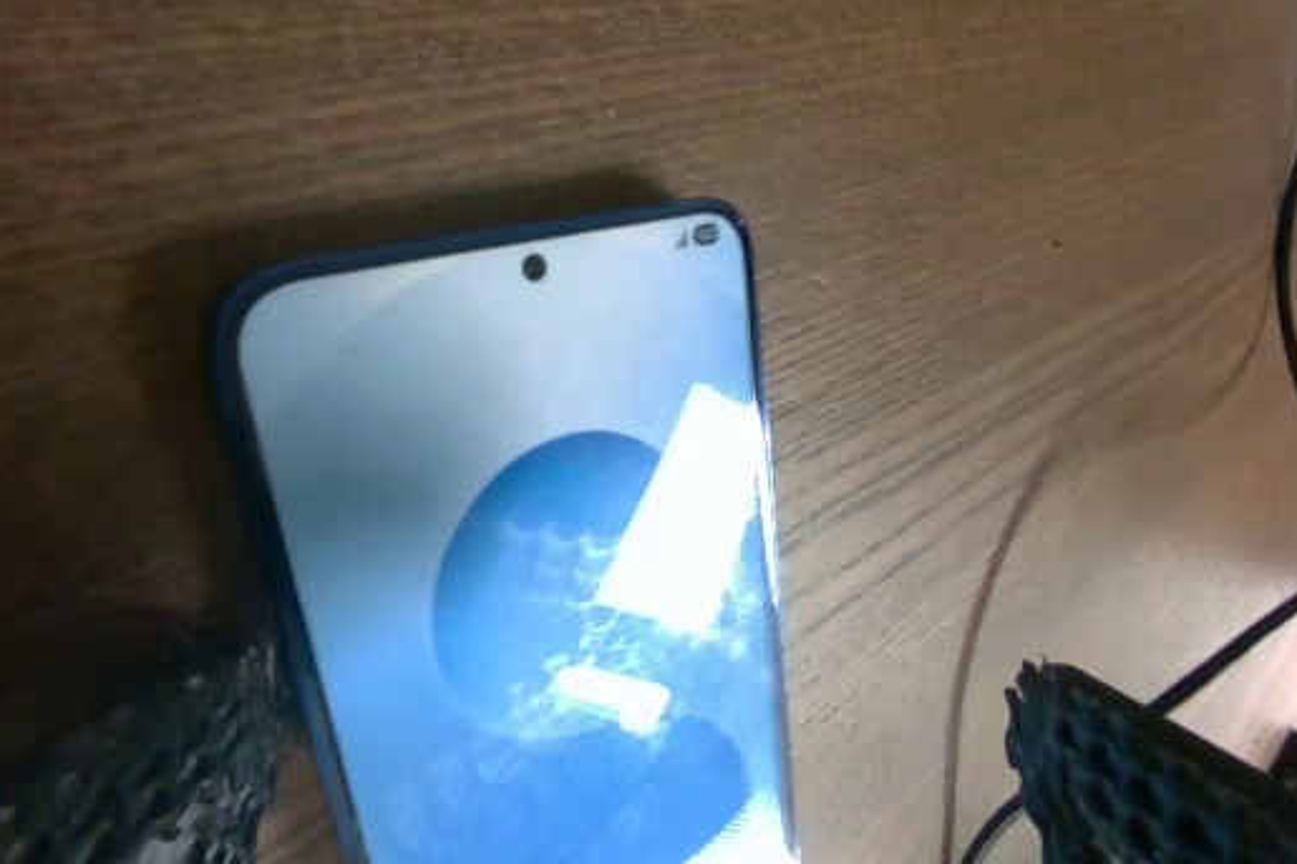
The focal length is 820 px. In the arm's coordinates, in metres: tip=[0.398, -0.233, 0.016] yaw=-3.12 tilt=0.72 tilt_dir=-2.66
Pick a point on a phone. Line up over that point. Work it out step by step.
Phone: pixel (489, 386)
Where the gripper would land: (550, 632)
Error right in the image ≈ -0.008 m
Error up in the image ≈ 0.035 m
Image right, in the arm's axes = (cos(yaw), sin(yaw)) = (cos(-3.12), sin(-3.12)) = (-1.000, -0.022)
Image up, in the arm's axes = (-sin(yaw), cos(yaw)) = (0.022, -1.000)
Move = error right × image right + error up × image up = -0.008 × (-1.000, -0.022) + 0.035 × (0.022, -1.000) = (0.009, -0.035) m
Target = tip + move = (0.398, -0.233) + (0.009, -0.035) = (0.407, -0.268) m
Distance to move = √(0.009² + (-0.035)²) = 0.036 m
Lined up already (within 0.02 m)? 0.036 ≥ 0.02, so no
